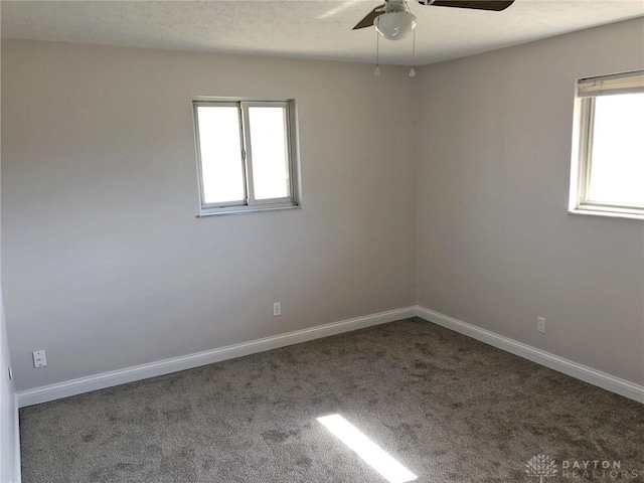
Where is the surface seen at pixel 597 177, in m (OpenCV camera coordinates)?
(1.81, -0.42, 3.18)

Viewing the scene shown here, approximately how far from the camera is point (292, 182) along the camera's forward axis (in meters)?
4.00

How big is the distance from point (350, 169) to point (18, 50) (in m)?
2.47

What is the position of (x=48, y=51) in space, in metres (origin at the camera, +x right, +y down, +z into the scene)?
(-1.68, -1.17, 2.97)

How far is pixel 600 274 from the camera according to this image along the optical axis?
3117 mm

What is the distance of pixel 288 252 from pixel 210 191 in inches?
31.1

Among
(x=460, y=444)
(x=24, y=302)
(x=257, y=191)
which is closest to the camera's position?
(x=460, y=444)

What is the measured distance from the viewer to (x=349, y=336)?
166 inches

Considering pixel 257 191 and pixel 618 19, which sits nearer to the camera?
pixel 618 19

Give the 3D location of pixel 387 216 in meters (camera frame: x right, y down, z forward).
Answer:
(0.60, -0.22, 4.40)

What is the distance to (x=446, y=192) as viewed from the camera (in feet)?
13.8

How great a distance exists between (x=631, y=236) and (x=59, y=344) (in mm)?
3723

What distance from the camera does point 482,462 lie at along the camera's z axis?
246cm

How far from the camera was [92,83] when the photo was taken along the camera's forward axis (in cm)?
311

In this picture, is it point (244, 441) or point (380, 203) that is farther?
point (380, 203)

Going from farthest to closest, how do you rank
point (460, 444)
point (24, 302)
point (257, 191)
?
1. point (257, 191)
2. point (24, 302)
3. point (460, 444)

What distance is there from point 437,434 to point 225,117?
264 centimetres

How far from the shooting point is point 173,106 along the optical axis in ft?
11.1

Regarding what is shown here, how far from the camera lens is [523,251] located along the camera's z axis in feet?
11.8

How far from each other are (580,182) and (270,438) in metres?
2.58

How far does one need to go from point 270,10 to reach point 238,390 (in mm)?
2370

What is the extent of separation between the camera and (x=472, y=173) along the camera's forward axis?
3924 millimetres

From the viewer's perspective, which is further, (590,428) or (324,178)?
(324,178)
